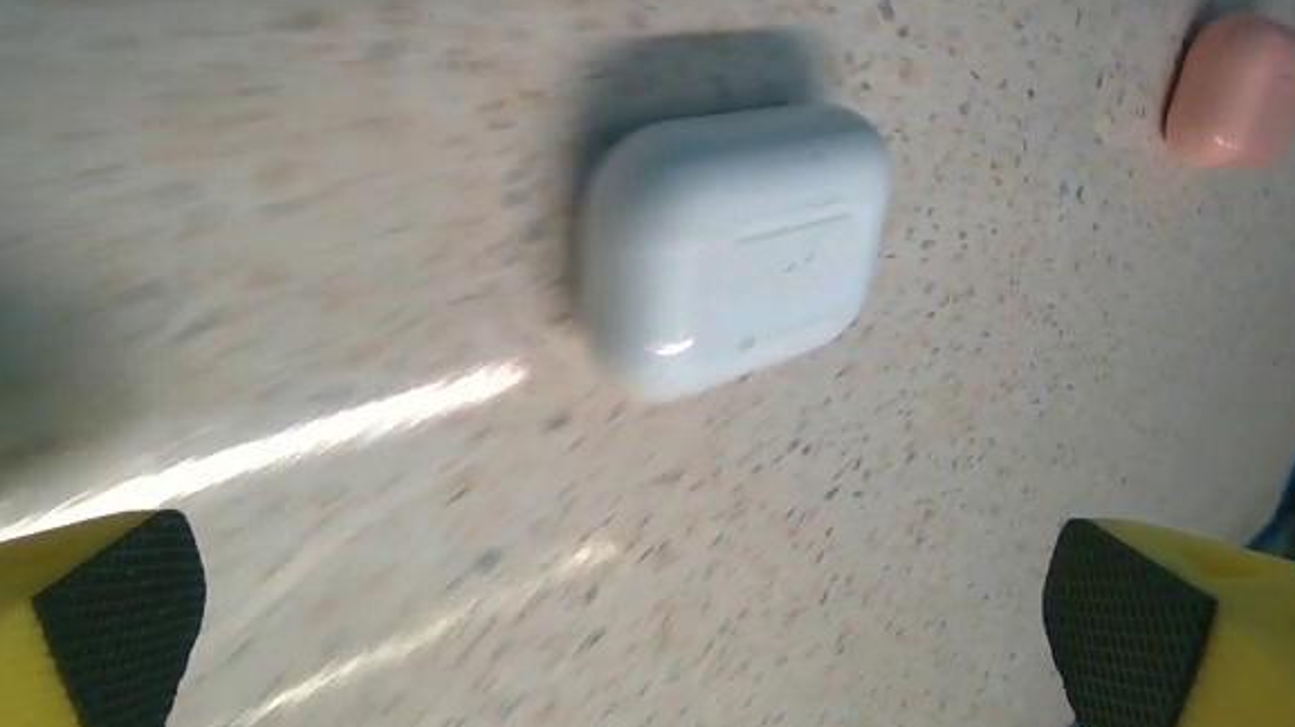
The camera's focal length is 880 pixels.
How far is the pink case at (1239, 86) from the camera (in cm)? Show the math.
True size ≈ 4.3 cm
Endpoints: (1212, 165), (1263, 17)
Apparent size = √((1263 - 1212)² + (165 - 17)²) = 157 px
Depth = focal length · true size / apparent size = 880 · 4.3 / 157 = 24.1 cm
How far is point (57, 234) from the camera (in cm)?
9.3
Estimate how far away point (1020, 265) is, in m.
0.232
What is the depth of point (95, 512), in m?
0.105
